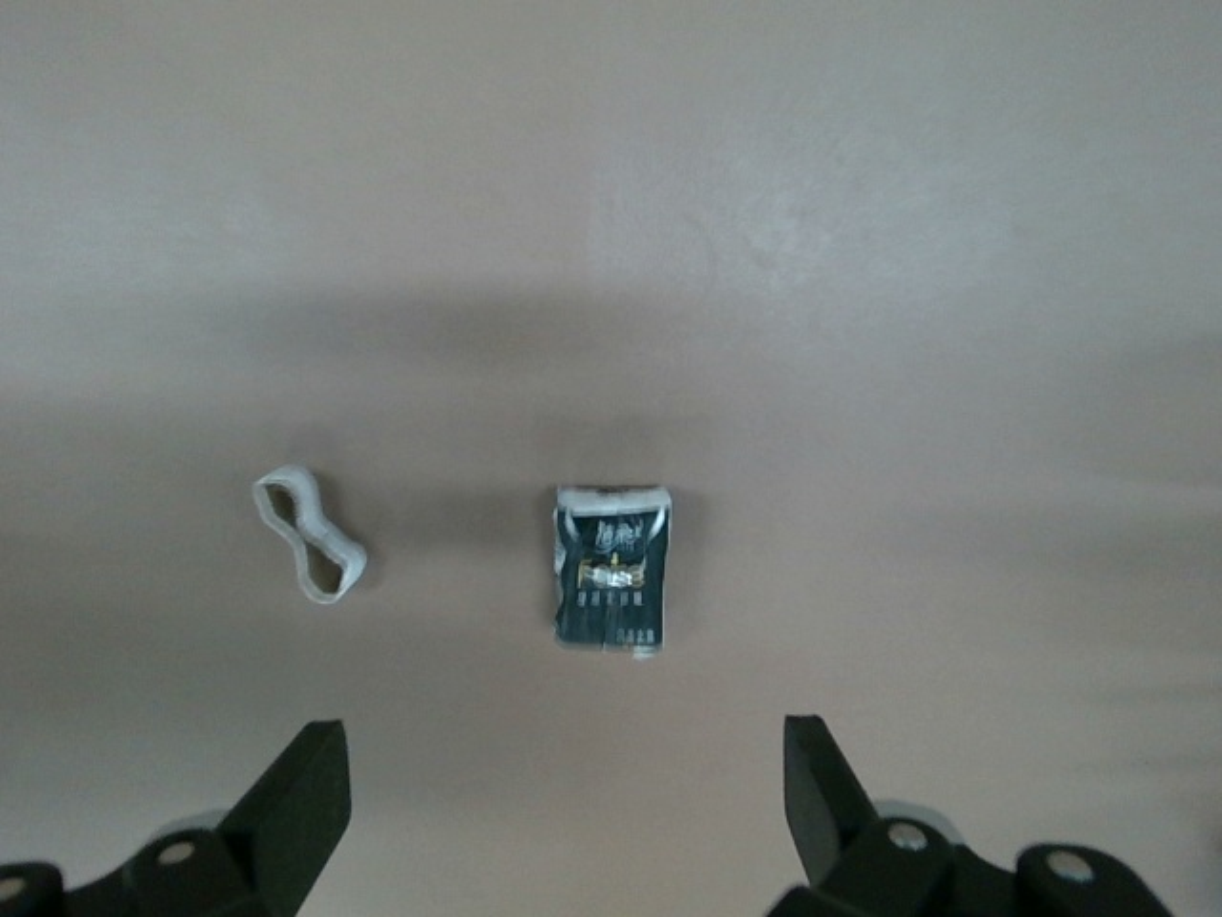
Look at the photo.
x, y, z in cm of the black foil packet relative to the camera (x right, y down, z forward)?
(-0.1, 3.2, 35.1)
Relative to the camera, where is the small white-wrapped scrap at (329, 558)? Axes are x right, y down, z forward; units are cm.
(-14.7, 5.0, 37.7)
